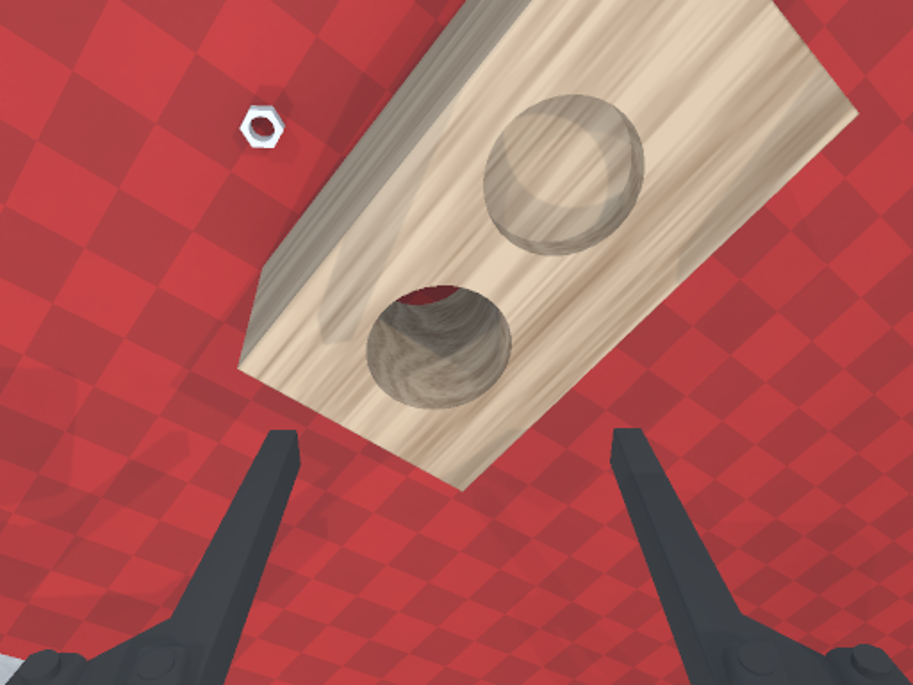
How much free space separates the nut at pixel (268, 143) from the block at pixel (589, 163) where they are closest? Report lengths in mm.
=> About 17 millimetres
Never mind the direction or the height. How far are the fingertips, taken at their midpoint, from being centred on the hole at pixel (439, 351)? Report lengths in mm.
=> About 10 millimetres
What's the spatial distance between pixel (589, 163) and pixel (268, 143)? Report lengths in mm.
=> About 86 millimetres
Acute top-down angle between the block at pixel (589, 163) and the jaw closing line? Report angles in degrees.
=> About 49 deg
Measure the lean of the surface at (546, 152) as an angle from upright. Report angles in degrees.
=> About 90 deg
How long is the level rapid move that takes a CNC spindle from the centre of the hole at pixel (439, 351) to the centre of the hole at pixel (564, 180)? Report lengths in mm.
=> About 49 millimetres
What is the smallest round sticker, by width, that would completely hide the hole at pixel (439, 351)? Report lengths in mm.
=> About 35 millimetres
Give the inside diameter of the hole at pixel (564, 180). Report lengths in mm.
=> About 35 millimetres
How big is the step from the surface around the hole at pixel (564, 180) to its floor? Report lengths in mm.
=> About 8 millimetres
